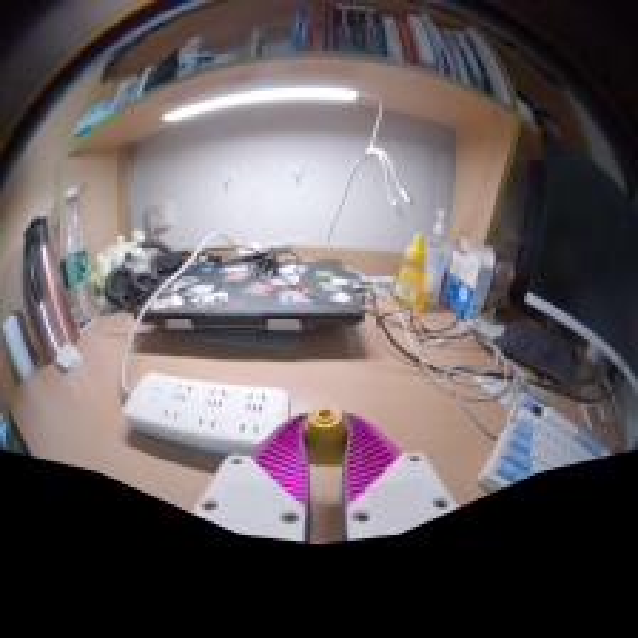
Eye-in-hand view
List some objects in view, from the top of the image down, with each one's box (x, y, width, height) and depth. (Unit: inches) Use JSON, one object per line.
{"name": "clear pump bottle", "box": [424, 211, 26, 91], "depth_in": 18.8}
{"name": "yellow glue bottle", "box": [393, 234, 31, 79], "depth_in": 18.0}
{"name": "blue and white box", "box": [441, 236, 55, 83], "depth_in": 16.9}
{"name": "black laptop with stickers", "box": [145, 259, 220, 71], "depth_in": 15.2}
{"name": "white power strip", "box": [125, 373, 166, 80], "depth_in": 8.1}

